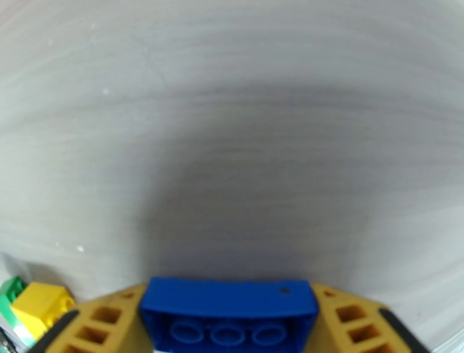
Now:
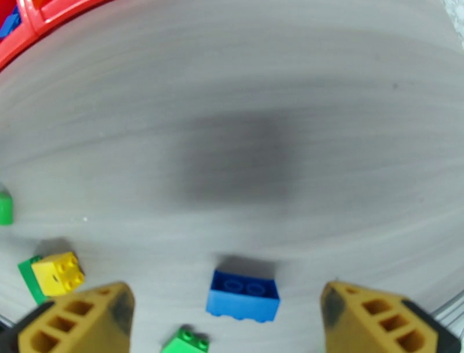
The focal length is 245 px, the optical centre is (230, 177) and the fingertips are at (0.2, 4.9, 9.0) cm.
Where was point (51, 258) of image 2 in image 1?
[39, 289]
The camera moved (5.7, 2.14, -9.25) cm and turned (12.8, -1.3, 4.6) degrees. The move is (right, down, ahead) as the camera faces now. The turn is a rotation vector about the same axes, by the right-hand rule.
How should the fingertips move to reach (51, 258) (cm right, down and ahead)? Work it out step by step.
Same point in image 1: (39, 289)
Lens distortion: too large to triangulate
Estimated depth: about 16.5 cm
Right of the camera: about -16.4 cm
Down from the camera: about 7.3 cm
Offset = (right, down, depth) - fingertips = (-16.4, 7.3, 16.5) - (0.2, 4.9, 9.0) = (-16.6, 2.4, 7.5) cm
Is that point where the fingertips would close? no
